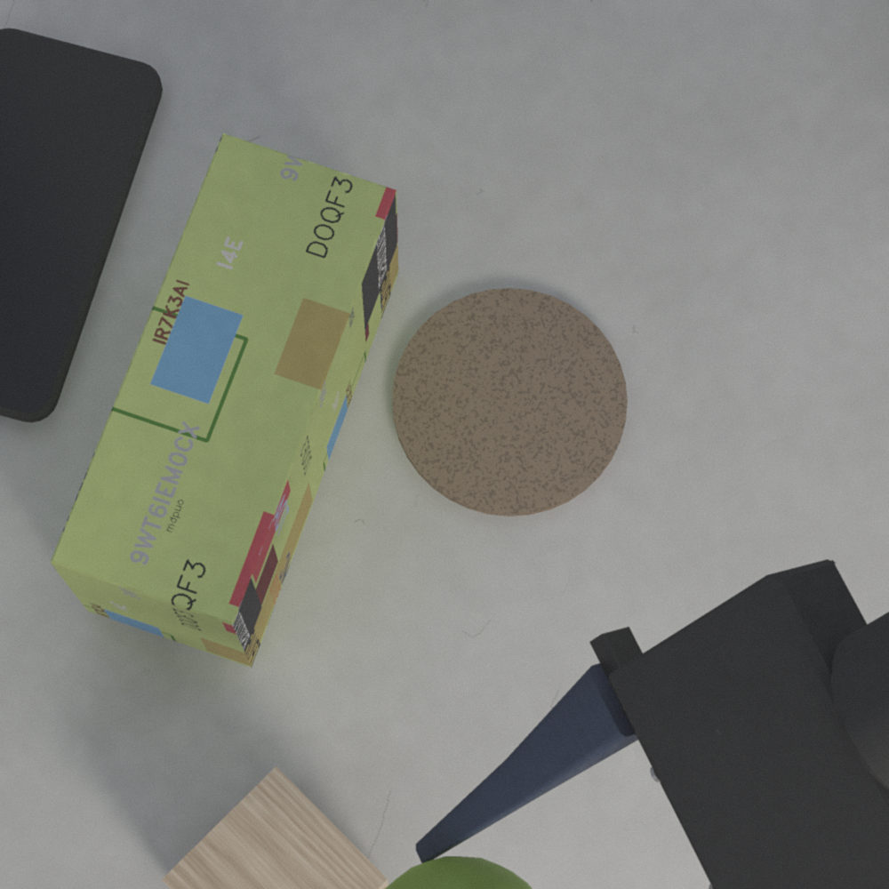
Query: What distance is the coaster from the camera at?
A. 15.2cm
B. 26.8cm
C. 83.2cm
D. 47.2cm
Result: C.
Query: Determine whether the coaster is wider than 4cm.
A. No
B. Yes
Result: B.
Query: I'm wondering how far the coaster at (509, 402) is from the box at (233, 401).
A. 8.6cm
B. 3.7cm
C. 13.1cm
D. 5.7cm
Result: C.
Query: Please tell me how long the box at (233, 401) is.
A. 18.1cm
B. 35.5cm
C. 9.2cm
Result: A.
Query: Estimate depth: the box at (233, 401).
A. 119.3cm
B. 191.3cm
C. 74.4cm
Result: C.
